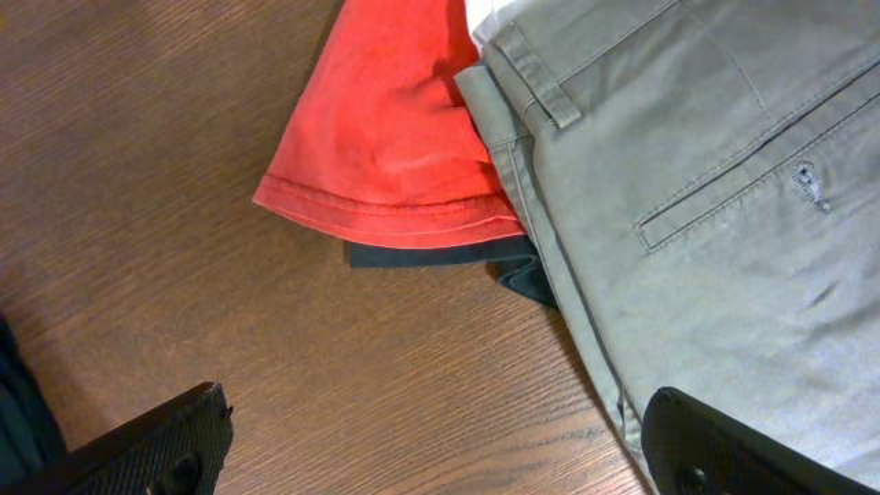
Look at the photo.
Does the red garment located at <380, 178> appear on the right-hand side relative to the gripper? No
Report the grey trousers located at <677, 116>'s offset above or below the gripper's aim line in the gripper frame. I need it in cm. up: 4.4
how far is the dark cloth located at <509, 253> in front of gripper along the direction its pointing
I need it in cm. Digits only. 11.9
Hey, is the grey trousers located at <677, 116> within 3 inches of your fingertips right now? No
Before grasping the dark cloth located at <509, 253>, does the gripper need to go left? No
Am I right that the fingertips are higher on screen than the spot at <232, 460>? Yes
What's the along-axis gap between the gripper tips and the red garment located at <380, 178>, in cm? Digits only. 14.0
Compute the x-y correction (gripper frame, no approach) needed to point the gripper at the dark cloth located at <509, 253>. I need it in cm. right: 3.4; down: 2.0
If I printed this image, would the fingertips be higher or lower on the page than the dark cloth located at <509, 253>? Lower
